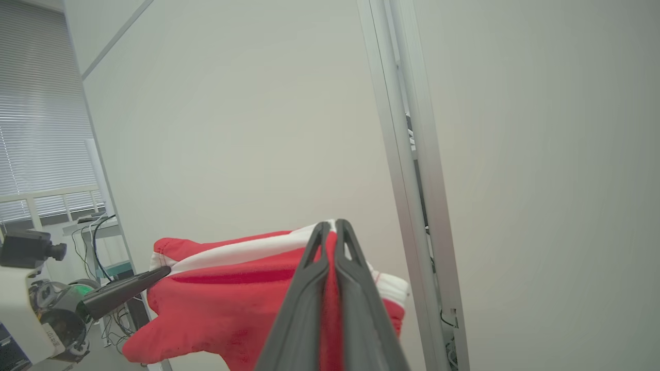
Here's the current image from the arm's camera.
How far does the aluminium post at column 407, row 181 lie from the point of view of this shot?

38.6 cm

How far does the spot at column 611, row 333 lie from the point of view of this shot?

29.4 cm

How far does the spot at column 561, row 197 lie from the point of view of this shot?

30.1 cm

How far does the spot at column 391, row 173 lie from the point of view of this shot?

39.5 cm

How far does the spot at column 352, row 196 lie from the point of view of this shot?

43.5 cm

